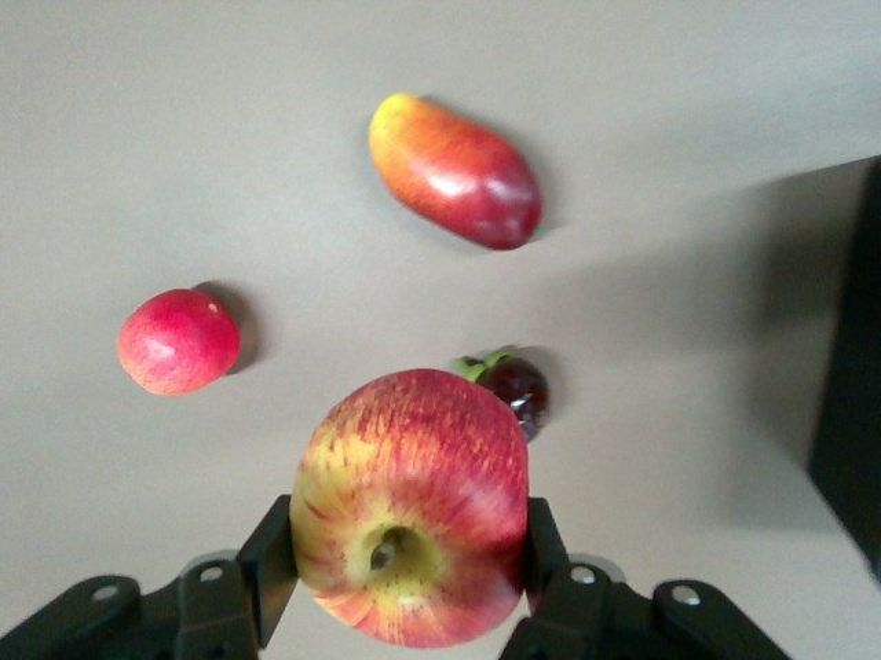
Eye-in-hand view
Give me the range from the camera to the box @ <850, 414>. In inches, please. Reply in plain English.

Along the camera's viewing axis, the box @ <850, 414> is 12.9 in out.

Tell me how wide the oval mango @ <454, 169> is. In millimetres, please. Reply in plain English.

The physical width of the oval mango @ <454, 169> comes out to 62 mm.

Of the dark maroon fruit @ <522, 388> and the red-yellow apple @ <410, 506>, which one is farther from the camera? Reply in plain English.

Of the two, the red-yellow apple @ <410, 506> and the dark maroon fruit @ <522, 388>, the farther is the dark maroon fruit.

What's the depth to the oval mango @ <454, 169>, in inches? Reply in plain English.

Seen from the camera, the oval mango @ <454, 169> lies at a depth of 11.9 in.

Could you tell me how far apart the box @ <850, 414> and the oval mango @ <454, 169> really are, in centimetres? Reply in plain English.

The 3D distance between the box @ <850, 414> and the oval mango @ <454, 169> comes to 28.5 cm.

